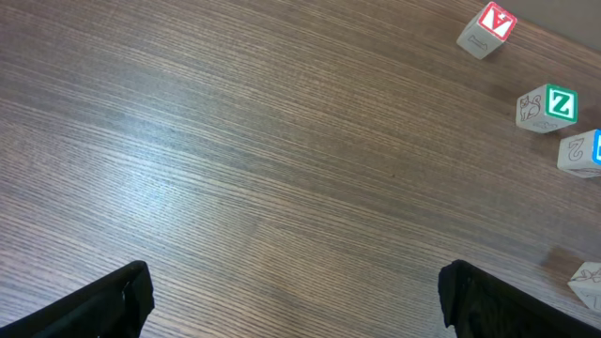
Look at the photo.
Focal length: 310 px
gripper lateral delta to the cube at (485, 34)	Right 16.2 cm.
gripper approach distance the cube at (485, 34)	22.3 cm.
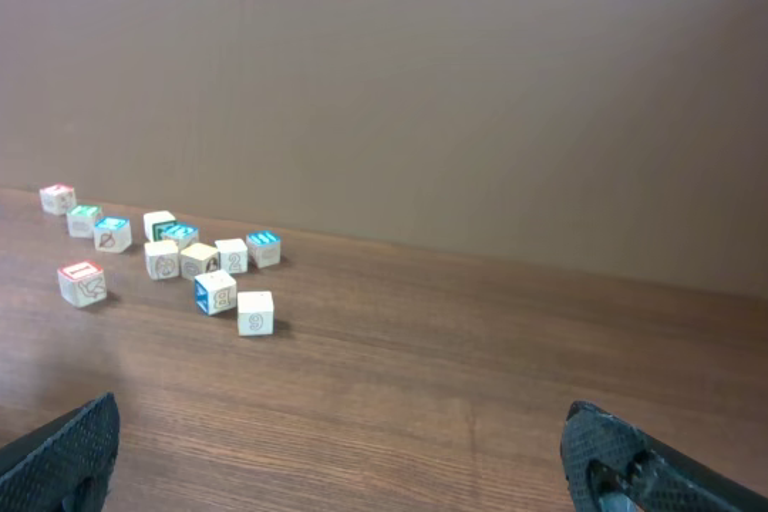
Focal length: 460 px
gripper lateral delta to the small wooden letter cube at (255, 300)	Left 7.9 cm.
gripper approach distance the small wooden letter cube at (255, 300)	29.0 cm.
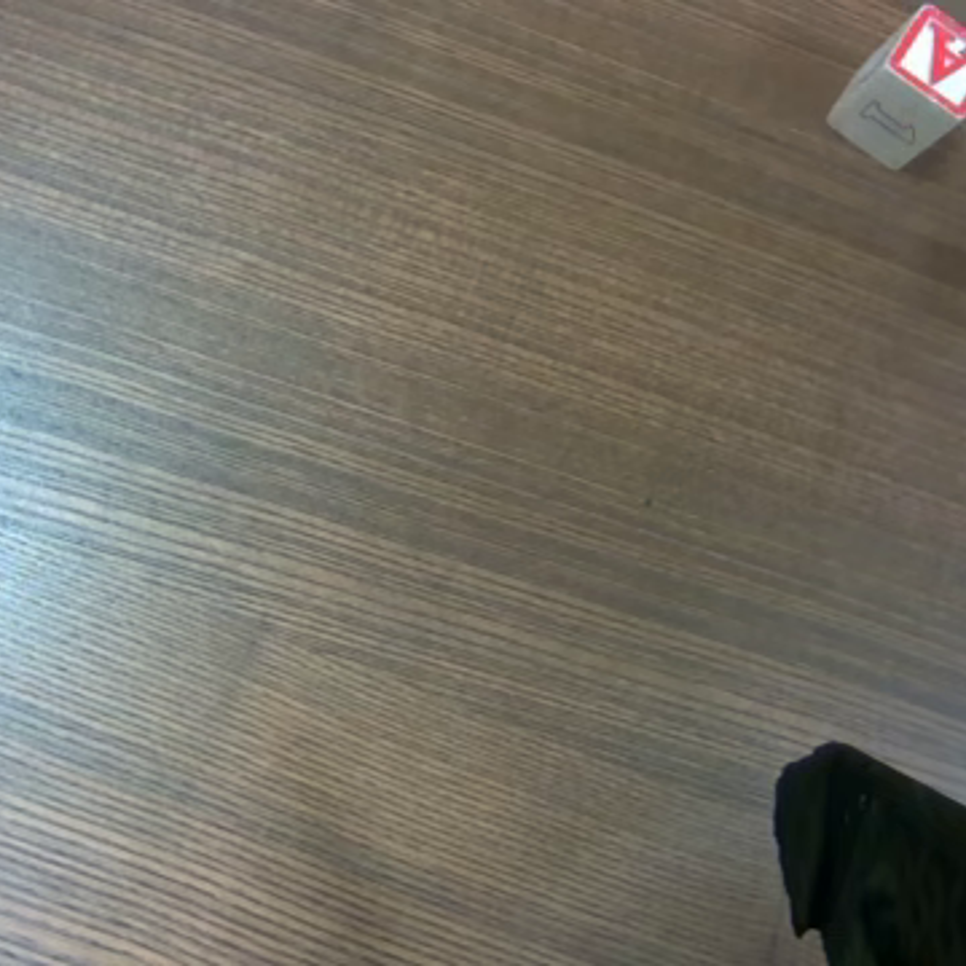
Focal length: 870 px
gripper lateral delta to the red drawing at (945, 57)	Right 17.3 cm.
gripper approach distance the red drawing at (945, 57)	22.6 cm.
